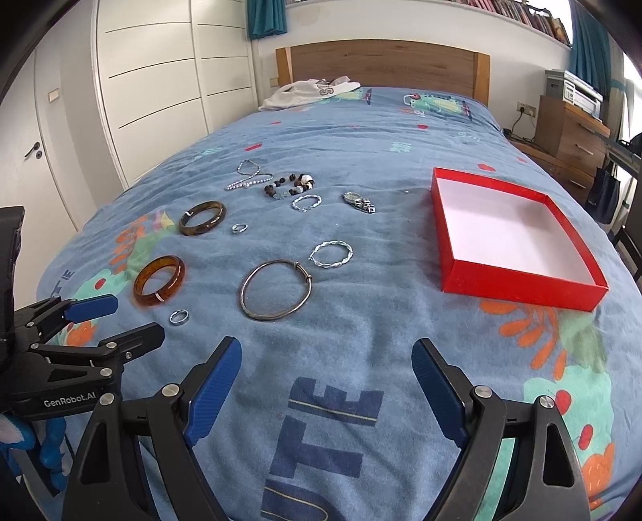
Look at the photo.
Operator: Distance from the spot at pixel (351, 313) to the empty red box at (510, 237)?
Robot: Roughly 9.2 inches.
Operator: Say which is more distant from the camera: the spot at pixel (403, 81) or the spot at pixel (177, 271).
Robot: The spot at pixel (403, 81).
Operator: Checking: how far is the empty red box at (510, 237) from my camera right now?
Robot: Roughly 9.8 inches.
